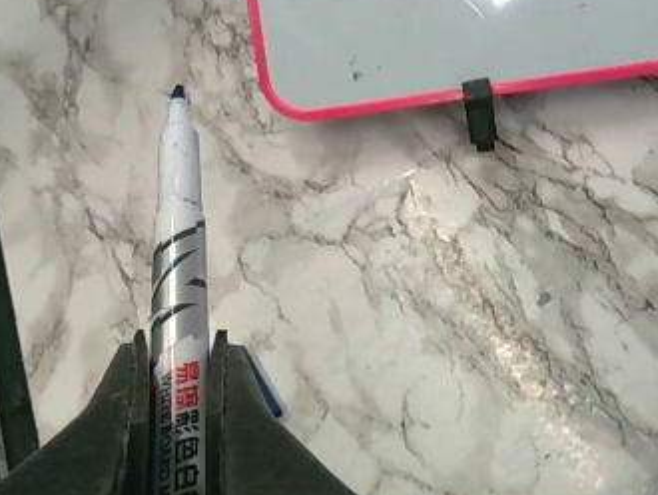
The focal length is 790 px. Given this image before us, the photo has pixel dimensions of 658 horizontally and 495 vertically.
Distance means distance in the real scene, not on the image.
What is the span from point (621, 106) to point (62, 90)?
363 mm

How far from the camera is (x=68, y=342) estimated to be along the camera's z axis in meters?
0.447

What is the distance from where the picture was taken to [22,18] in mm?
598

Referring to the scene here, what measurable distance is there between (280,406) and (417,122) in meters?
0.172

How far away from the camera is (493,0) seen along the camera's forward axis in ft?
1.286

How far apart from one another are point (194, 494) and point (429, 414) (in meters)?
0.275

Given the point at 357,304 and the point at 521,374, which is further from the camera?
the point at 357,304

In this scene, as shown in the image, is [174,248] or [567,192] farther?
[567,192]

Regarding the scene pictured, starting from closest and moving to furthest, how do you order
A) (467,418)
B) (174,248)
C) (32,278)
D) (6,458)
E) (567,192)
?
(174,248) → (467,418) → (567,192) → (6,458) → (32,278)

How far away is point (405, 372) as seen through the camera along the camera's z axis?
38.2cm

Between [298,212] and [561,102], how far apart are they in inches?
5.80

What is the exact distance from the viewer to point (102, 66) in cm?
54.2

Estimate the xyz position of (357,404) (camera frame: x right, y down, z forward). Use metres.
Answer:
(0.013, 0.075, 0.381)

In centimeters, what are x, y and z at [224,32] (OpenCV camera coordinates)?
(-7.0, -14.3, 52.0)

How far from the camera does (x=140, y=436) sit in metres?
0.105

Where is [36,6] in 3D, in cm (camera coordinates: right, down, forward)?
(-23.2, -19.1, 59.8)

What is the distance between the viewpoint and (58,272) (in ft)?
1.551

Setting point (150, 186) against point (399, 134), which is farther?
point (150, 186)

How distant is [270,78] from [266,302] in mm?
120

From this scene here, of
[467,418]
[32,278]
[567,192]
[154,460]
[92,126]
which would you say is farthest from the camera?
[92,126]

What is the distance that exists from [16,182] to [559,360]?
1.199 ft

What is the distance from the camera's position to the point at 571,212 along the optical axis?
394mm

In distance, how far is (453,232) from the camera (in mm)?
407
